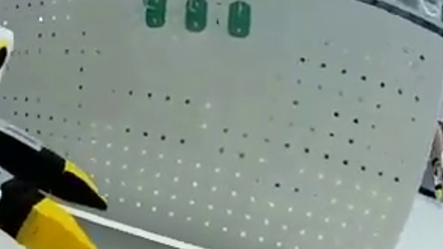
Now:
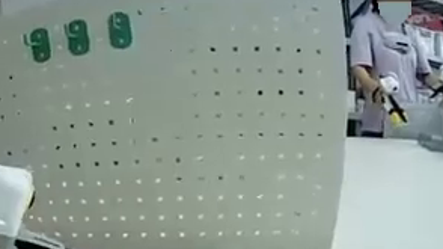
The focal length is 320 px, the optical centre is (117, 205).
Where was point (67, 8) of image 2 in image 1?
out of view
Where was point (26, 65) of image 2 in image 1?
[136, 26]
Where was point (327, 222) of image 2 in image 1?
out of view
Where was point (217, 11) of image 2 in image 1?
[336, 30]
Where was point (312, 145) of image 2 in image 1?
[387, 186]
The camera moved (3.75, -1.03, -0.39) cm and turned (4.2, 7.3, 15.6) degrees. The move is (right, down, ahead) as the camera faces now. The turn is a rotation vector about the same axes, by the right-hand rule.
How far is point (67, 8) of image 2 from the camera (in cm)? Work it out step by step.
Match in image 1: out of view, so can't triangulate
Depth by eye ~ 32.9 cm
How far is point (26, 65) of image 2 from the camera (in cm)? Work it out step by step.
Match in image 1: (136, 26)
Lens distortion: too large to triangulate
Depth by eye ~ 37.0 cm
